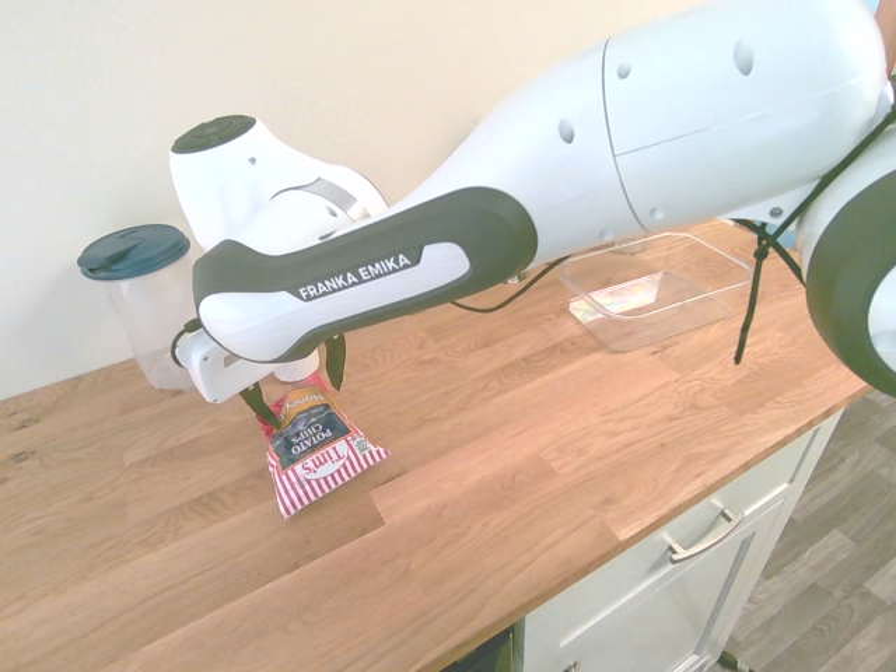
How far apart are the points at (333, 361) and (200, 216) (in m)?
0.26
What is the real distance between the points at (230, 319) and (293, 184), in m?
0.12
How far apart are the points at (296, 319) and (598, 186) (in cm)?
20.4
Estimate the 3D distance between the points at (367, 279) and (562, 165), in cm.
12.6
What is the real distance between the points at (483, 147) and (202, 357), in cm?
35.4
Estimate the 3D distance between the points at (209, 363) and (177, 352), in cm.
3.0
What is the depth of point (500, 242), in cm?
29.3
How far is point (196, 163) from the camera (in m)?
0.41
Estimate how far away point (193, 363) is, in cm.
51.8
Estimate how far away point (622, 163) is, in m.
0.28
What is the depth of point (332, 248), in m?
0.33
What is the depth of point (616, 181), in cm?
27.8
